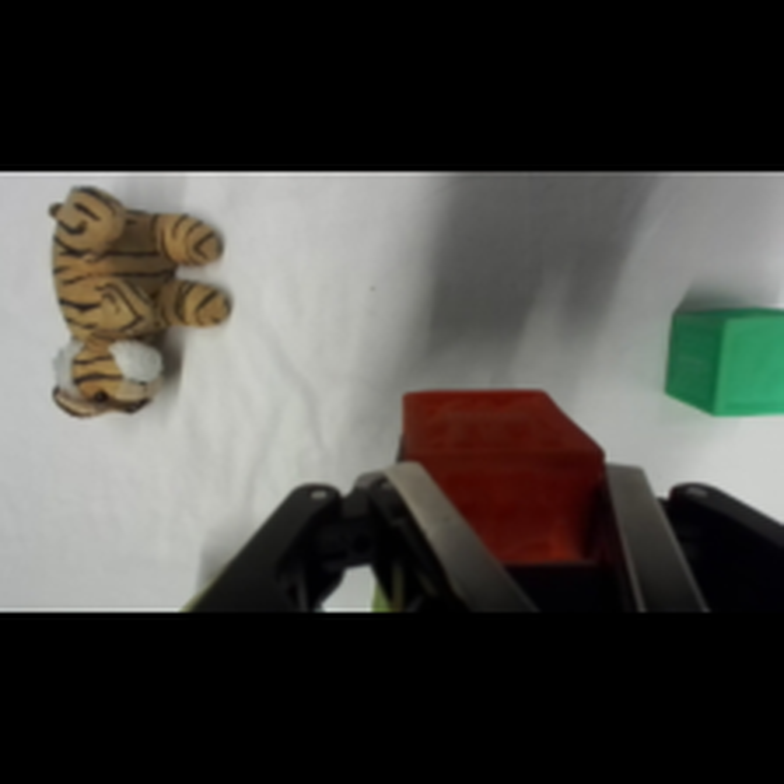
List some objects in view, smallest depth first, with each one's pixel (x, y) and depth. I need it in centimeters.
- green block: [729, 362]; 23.4 cm
- tiger plush toy: [113, 267]; 24.1 cm

